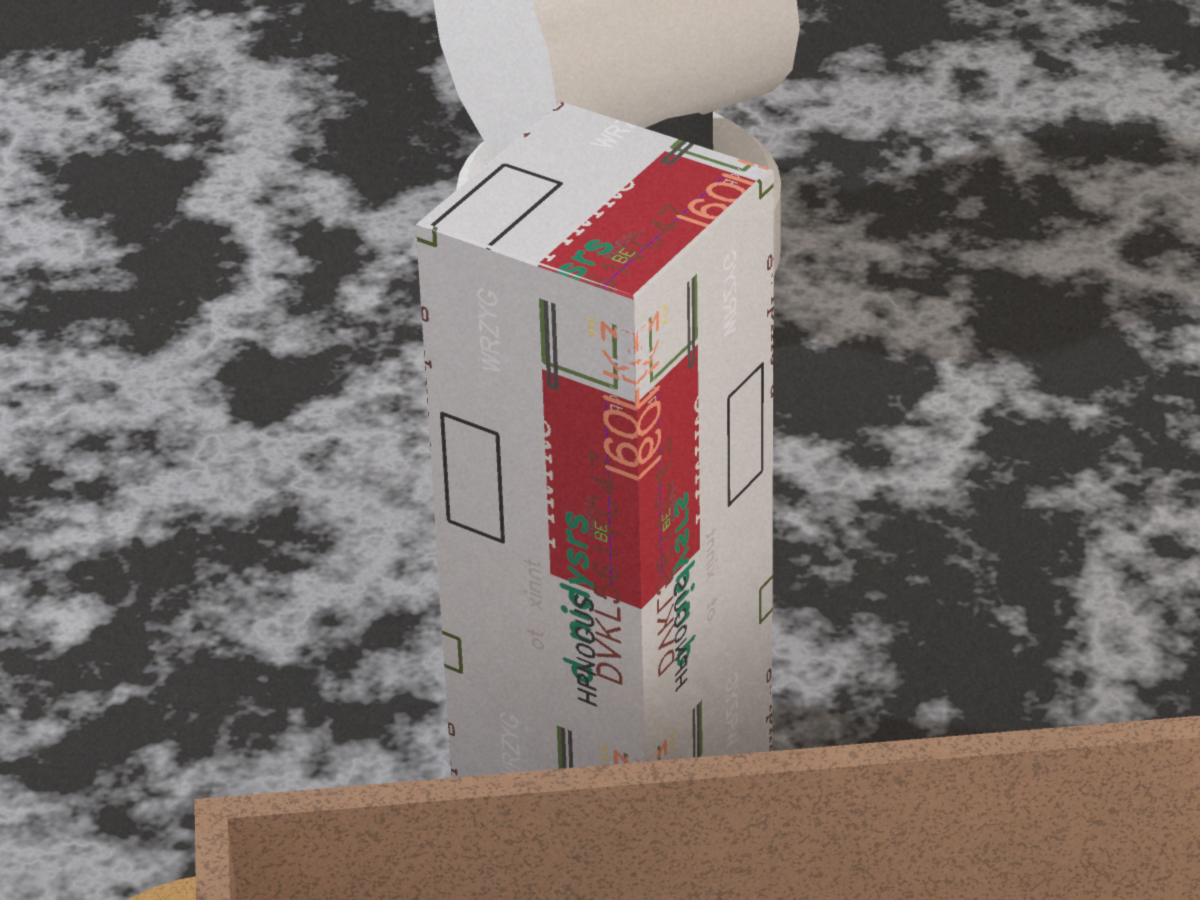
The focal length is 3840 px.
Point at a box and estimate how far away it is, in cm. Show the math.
Pixel: (602, 448)
Endpoints: (430, 444), (772, 423)
Apparent size = √((772 − 430)² + (444 − 423)²) = 343 px
Physical size ≈ 9.6 cm
Distance from the camera = focal length × physical size ÷ apparent size = 3840 × 9.6 ÷ 343 = 107.5 cm
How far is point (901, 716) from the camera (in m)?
1.157
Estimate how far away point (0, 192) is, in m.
1.398
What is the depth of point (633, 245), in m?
0.992
